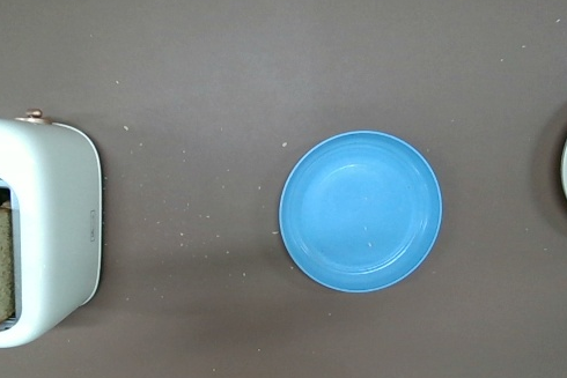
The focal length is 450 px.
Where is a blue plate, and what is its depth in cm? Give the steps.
Pixel: (361, 205)
Endpoints: (280, 211), (441, 211)
Apparent size = 441 - 280 = 161 px
Actual size ≈ 19.7 cm
Depth = focal length × actual size / apparent size = 450 × 19.7 / 161 = 55.1 cm
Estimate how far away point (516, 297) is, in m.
0.590
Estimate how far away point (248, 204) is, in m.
0.570
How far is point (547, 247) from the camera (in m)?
0.578
